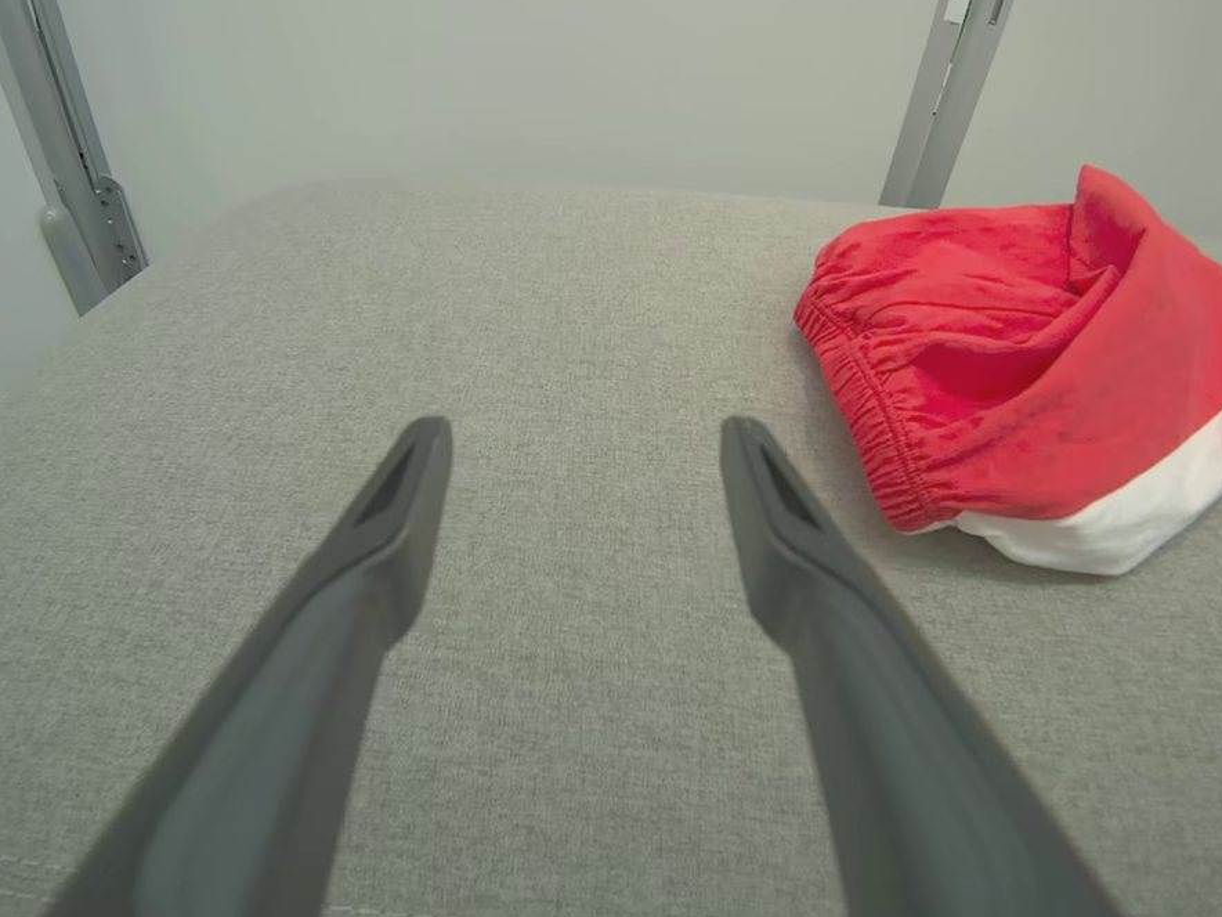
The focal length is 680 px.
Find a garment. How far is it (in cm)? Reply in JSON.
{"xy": [1070, 372], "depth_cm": 21.3}
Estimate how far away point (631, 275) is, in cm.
36.8
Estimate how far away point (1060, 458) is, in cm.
20.7
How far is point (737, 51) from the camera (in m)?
0.724
